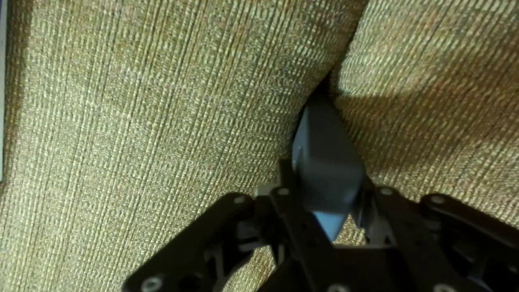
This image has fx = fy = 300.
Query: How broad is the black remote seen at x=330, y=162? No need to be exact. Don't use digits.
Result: three centimetres
